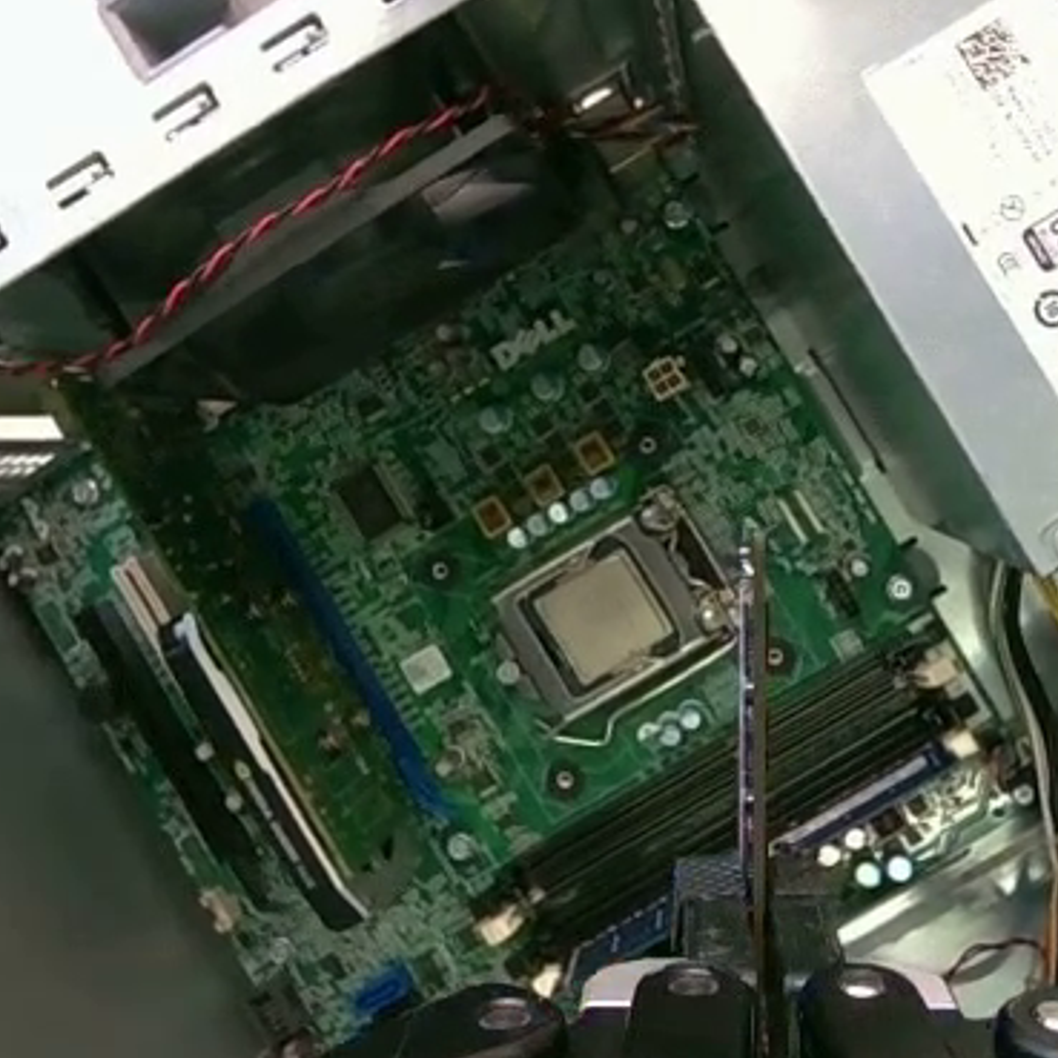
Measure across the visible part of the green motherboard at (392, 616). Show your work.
Physical size: about 24.3 cm
Opposite edges: (130, 769), (802, 379)
Size in pixels = sqrt((802 - 130)^2 + (769 - 379)^2) = 777 px
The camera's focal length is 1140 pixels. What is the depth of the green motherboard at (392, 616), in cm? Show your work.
Distance from the camera = focal length * physical size / size in pixels = 1140 * 24.3 / 777 = 35.7 cm
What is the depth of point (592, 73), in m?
0.29
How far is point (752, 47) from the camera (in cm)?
20.4
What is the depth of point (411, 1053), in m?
0.10
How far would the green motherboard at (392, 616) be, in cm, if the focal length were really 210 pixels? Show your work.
Distance from the camera = focal length * physical size / size in pixels = 210 * 24.3 / 777 = 6.6 cm
